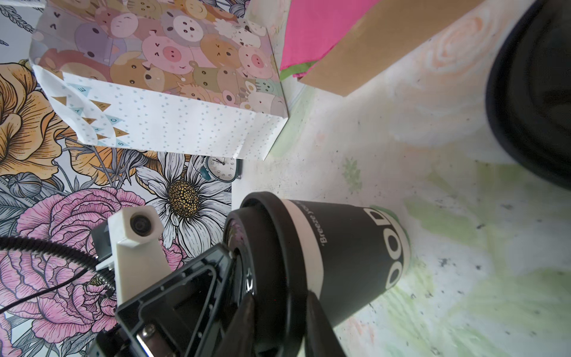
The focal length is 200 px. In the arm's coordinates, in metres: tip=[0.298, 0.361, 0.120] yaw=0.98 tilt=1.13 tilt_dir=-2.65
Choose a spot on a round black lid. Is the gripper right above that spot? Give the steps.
Round black lid: at (271, 247)
Going straight down, the gripper lands at: (340, 282)
Offset right in the picture: about -0.006 m
Offset up in the picture: about 0.023 m
Picture right, in the arm's axes = (cos(yaw), sin(yaw)) = (cos(0.98), sin(0.98)) = (0.557, 0.830)
Picture up, in the arm's axes = (-sin(yaw), cos(yaw)) = (-0.830, 0.557)
Move = offset right * picture right + offset up * picture up = -0.006 * (0.557, 0.830) + 0.023 * (-0.830, 0.557) = (-0.022, 0.008) m
Target = tip + move = (0.298, 0.361) + (-0.022, 0.008) = (0.276, 0.369) m
Length of the move = sqrt((-0.022)^2 + 0.008^2) = 0.023 m
Lined up (within 0.02 m)? 0.023 >= 0.02, so no
